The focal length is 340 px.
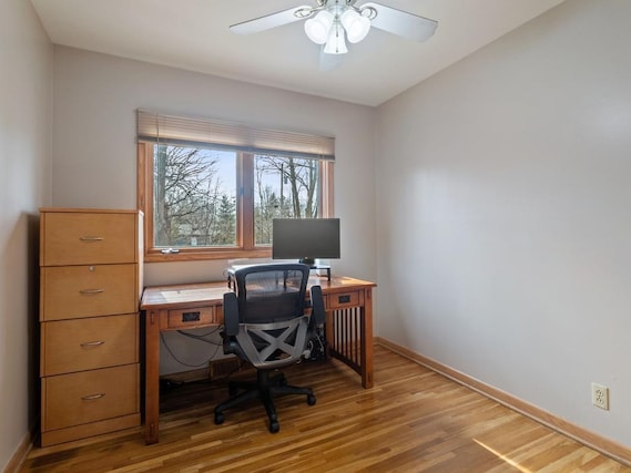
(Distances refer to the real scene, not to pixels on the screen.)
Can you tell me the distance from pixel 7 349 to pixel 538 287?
9.40 feet

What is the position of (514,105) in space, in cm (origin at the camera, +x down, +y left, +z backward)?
(-85, -129, -217)

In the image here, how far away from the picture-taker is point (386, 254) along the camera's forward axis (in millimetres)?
3364

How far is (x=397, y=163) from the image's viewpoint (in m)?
3.21

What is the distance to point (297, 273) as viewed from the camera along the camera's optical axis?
7.03 feet

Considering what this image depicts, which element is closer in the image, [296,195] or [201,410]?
[201,410]

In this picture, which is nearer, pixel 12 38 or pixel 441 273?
pixel 12 38

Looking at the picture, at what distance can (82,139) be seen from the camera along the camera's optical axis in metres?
2.45

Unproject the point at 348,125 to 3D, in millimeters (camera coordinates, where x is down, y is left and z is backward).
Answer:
(-1109, -337, -3394)

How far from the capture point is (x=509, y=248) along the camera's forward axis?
221 cm

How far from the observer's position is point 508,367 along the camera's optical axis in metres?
2.23

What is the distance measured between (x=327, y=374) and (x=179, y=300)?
136 cm

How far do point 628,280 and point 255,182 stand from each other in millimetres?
2594

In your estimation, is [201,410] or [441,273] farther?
[441,273]

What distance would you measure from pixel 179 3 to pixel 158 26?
0.30 m

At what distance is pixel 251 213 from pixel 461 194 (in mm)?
1729

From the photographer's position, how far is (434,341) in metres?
2.81

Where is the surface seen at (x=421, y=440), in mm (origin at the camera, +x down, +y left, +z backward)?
(1133, -593, -1872)

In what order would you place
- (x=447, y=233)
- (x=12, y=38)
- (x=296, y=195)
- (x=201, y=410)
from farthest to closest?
1. (x=296, y=195)
2. (x=447, y=233)
3. (x=201, y=410)
4. (x=12, y=38)

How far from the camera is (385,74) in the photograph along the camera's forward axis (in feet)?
9.18

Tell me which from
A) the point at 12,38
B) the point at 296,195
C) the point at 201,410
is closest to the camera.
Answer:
the point at 12,38

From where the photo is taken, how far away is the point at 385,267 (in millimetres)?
3382

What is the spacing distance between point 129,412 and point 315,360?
1484 mm
